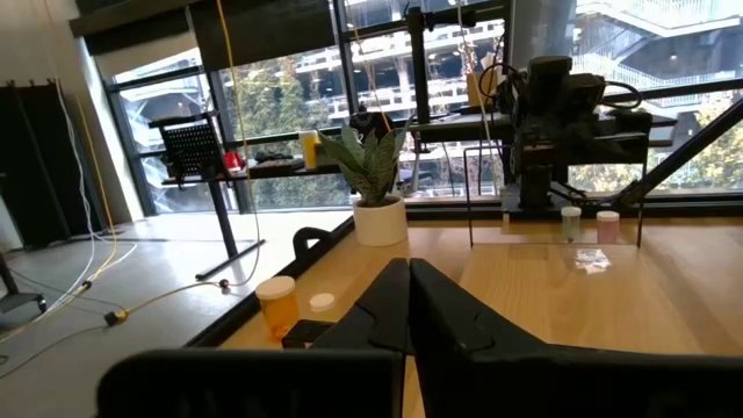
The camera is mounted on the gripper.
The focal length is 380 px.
side-to-side offset of the white cap at (276, 286) from fingertips
A: right 12.5 cm B: left 12.5 cm
B
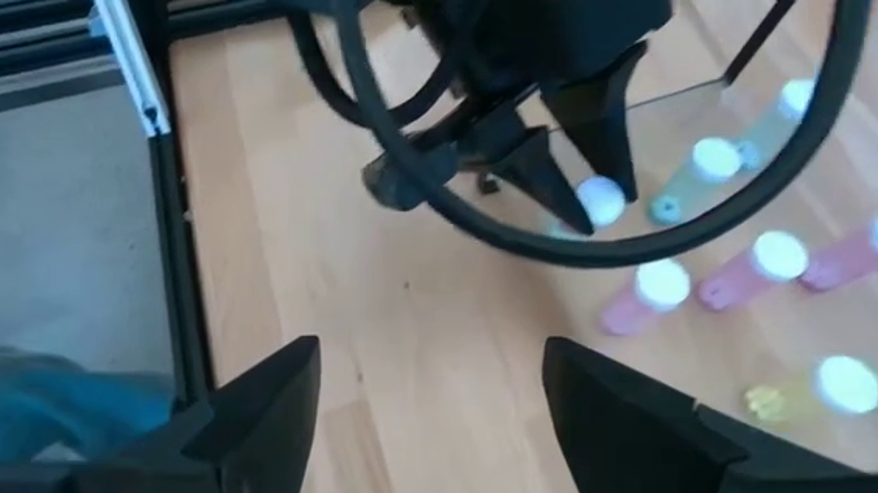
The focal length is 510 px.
side-to-side offset of the white-capped bottle at (713, 164) from fingertips
A: right 17.2 cm B: left 17.2 cm
A
